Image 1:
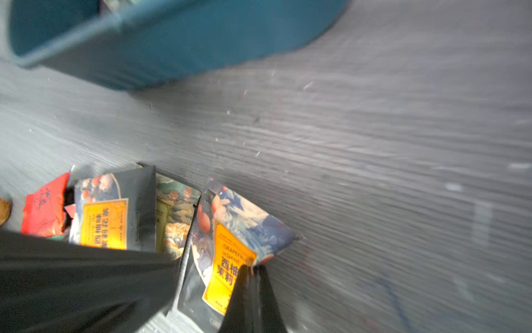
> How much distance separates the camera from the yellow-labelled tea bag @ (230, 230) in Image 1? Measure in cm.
Roughly 10.5 centimeters.
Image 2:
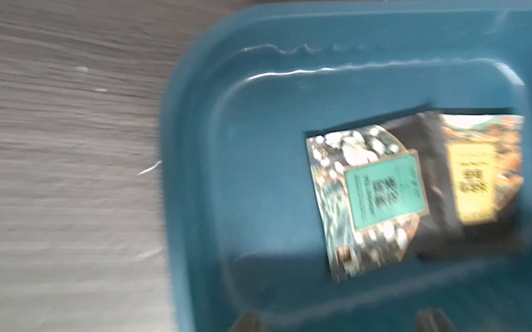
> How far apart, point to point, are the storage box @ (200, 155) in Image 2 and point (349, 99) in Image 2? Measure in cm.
Roughly 9.1 centimeters.
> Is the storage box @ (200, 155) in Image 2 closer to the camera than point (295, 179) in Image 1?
No.
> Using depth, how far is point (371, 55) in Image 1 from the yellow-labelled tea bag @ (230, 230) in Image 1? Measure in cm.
Roughly 11.7 centimeters.
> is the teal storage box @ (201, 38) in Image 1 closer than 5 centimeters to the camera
No.
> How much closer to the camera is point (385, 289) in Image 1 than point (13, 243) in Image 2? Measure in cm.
11.1 centimeters.
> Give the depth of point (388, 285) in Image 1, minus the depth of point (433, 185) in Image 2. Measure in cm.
-12.7 centimeters.
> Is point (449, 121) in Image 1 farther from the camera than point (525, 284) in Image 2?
No.
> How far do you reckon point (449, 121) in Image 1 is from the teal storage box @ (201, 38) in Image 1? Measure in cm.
Roughly 12.4 centimeters.
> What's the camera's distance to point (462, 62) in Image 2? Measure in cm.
Roughly 21.8 centimeters.
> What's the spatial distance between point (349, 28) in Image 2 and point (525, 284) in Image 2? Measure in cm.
Roughly 18.0 centimeters.
